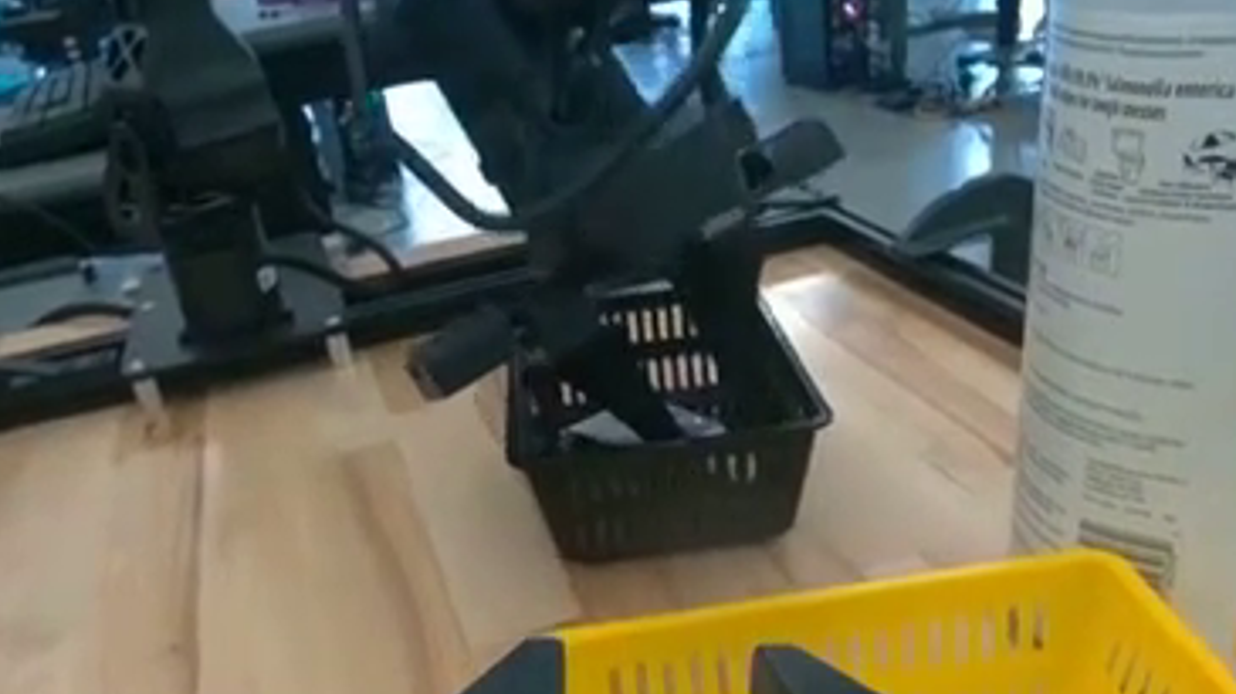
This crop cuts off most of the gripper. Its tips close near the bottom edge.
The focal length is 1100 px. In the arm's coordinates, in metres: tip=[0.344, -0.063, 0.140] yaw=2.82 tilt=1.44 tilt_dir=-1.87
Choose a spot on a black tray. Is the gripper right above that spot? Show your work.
Black tray: pixel (668, 458)
Going straight down, the gripper lands: below the picture
Error right in the picture ≈ 0.007 m
Error up in the picture ≈ 0.257 m
Picture right, in the arm's axes = (cos(yaw), sin(yaw)) = (cos(2.82), sin(2.82)) = (-0.949, 0.316)
Picture up, in the arm's axes = (-sin(yaw), cos(yaw)) = (-0.316, -0.949)
Move = error right × picture right + error up × picture up = 0.007 × (-0.949, 0.316) + 0.257 × (-0.316, -0.949) = (-0.088, -0.242) m
New position = tip + move = (0.344, -0.063) + (-0.088, -0.242) = (0.256, -0.305) m
Length of the move = √((-0.088)² + (-0.242)²) = 0.258 m
Lined up (within 0.02 m)? 0.258 ≥ 0.02, so no
